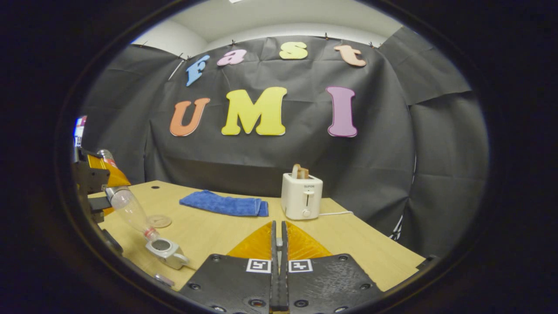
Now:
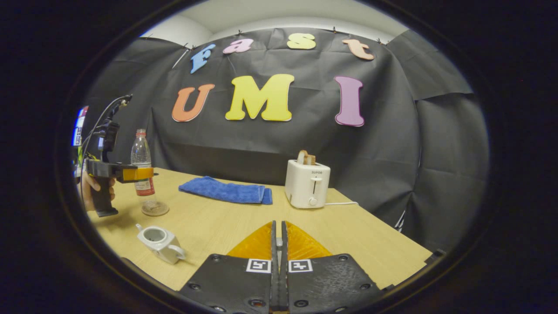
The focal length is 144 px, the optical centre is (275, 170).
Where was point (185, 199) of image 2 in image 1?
[186, 212]
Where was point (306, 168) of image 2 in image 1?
[299, 182]
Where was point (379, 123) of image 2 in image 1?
[372, 131]
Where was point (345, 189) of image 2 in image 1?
[340, 199]
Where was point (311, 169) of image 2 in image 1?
[304, 183]
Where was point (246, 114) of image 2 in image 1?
[241, 129]
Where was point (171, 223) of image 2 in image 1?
[174, 234]
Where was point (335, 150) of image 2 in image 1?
[328, 161]
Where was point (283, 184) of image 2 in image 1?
[279, 196]
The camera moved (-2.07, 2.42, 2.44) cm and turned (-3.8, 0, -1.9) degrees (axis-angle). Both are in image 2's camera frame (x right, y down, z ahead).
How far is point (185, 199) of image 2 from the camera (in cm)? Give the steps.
In image 1: (186, 212)
Lens distortion: too large to triangulate
Depth ≈ 43.4 cm
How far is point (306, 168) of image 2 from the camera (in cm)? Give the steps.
In image 1: (299, 182)
Lens distortion: small
Without the rotation = (299, 182) rotated by (3.8, 0, 1.9) degrees = (299, 173)
Shift in x = 299 − 306 = -7 px, too small to triangulate
Depth ≈ 44.0 cm
